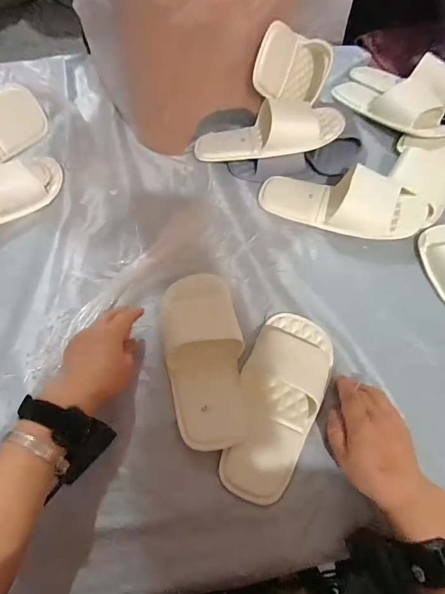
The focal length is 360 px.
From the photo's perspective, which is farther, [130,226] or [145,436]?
[130,226]

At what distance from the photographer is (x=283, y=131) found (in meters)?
0.590

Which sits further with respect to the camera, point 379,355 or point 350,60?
point 350,60

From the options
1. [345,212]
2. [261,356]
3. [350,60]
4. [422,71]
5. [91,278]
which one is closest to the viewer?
[261,356]

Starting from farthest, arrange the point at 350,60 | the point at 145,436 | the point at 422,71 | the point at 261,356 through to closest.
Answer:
the point at 350,60 > the point at 422,71 > the point at 261,356 > the point at 145,436

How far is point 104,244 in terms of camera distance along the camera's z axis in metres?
0.545

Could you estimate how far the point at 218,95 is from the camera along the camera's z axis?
24.33 inches

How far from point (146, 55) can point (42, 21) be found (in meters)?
2.230

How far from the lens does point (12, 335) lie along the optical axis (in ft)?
1.464

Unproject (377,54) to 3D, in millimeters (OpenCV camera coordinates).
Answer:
(361, -554, 985)

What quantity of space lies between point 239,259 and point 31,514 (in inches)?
15.88

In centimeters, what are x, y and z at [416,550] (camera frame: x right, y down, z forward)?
(17.9, 23.4, 30.2)

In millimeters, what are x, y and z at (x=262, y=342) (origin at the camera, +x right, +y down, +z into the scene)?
(51, 64, 459)

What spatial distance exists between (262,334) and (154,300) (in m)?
0.156

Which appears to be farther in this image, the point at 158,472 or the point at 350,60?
the point at 350,60

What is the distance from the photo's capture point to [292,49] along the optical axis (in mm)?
612

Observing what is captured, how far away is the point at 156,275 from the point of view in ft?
1.713

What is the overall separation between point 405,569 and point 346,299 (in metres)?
0.330

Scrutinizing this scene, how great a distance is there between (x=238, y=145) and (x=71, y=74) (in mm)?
409

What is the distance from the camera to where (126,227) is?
0.559 metres

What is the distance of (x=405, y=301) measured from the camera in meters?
0.517

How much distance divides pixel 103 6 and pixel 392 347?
0.595m

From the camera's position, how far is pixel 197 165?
65.8cm
